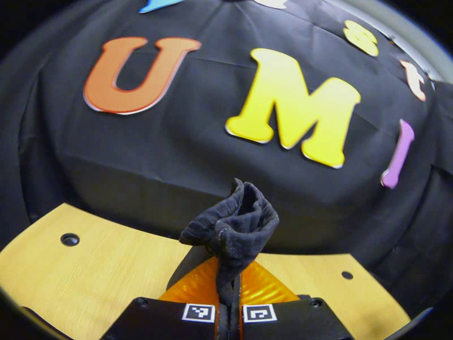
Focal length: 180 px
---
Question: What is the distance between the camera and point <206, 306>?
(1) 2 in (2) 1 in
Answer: (1)

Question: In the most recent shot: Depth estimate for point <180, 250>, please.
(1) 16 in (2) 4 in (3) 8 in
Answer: (1)

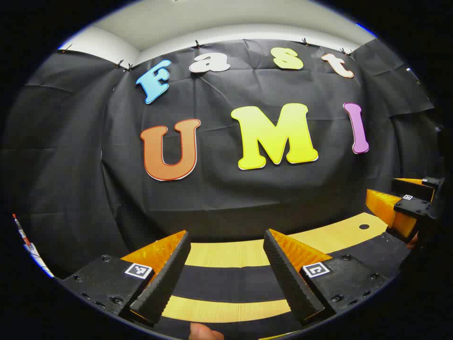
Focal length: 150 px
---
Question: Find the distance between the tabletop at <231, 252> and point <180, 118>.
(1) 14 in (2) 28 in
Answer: (2)

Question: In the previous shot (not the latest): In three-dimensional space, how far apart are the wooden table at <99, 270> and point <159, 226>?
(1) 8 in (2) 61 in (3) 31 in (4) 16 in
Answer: (1)

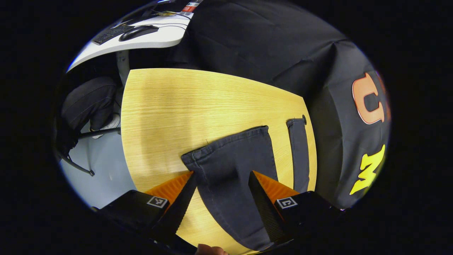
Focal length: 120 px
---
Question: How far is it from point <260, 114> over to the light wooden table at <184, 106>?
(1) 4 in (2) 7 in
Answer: (2)

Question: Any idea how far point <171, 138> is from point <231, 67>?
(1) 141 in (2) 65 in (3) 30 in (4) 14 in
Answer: (3)

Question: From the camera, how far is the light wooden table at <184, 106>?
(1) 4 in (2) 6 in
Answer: (2)

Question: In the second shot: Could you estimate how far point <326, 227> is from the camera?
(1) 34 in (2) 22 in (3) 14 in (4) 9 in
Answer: (2)

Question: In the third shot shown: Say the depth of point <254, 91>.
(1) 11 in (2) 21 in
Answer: (1)

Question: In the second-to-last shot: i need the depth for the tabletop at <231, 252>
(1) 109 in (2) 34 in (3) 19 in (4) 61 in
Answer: (3)

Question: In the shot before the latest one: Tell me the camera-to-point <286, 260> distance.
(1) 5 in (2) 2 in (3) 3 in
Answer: (3)

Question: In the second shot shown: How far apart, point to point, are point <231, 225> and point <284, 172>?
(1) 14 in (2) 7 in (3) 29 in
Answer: (1)

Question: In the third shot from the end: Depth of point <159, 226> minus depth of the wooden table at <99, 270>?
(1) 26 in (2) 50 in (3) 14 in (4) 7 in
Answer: (4)

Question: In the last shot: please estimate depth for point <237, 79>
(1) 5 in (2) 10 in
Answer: (2)

